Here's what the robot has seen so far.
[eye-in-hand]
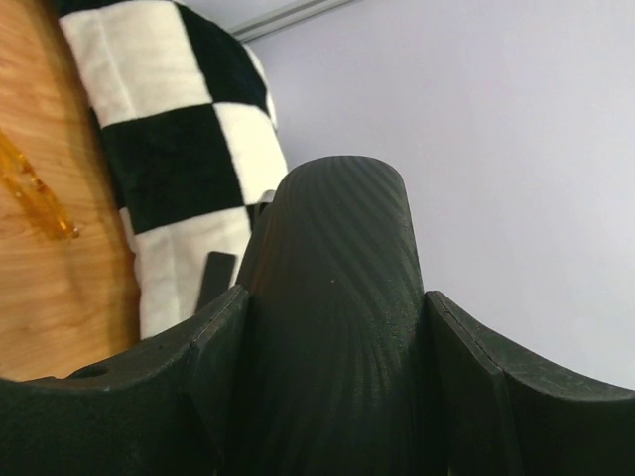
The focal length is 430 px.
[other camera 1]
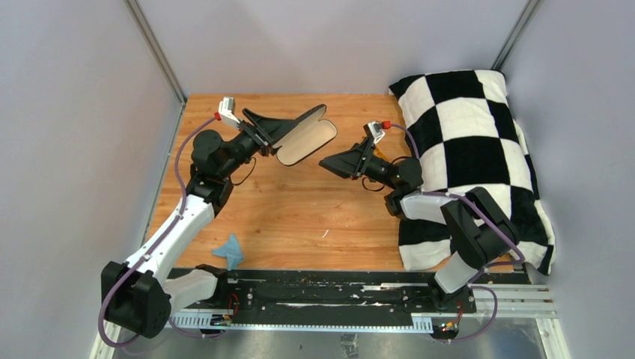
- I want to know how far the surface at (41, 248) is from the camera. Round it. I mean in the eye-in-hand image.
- 0.47 metres
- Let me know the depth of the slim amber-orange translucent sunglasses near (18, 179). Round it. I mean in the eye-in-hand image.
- 0.45 metres
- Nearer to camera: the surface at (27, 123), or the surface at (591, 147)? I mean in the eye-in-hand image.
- the surface at (27, 123)
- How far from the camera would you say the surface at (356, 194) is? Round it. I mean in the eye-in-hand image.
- 0.14 metres
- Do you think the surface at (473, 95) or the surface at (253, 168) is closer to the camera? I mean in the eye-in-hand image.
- the surface at (253, 168)
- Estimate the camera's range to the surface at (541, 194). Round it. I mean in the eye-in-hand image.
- 0.76 metres
